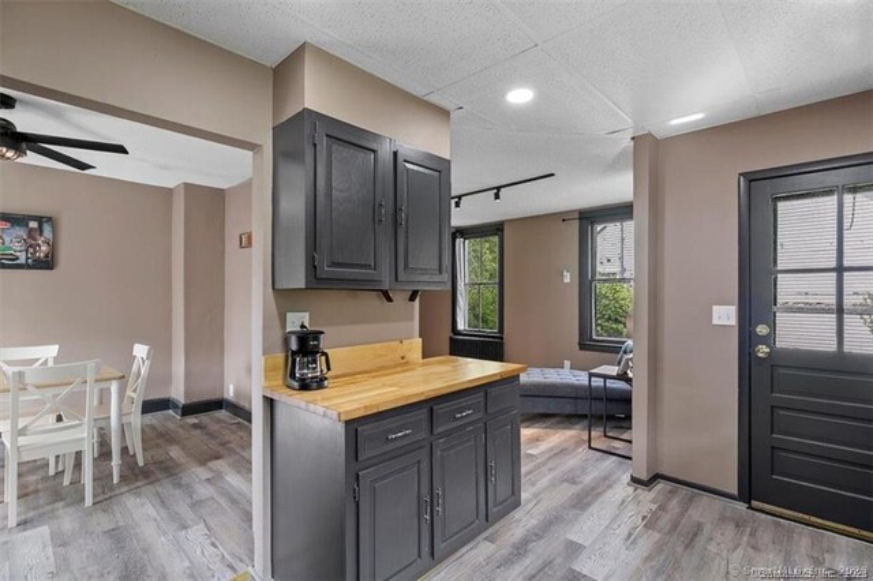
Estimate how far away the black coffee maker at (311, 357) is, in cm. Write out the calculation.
Edges: (305, 324), (305, 390)
Physical size: about 31.4 cm
Size in pixels = 390 - 324 = 66 px
Focal length: about 420 px
Distance from the camera = focal length * physical size / size in pixels = 420 * 31.4 / 66 = 199.8 cm
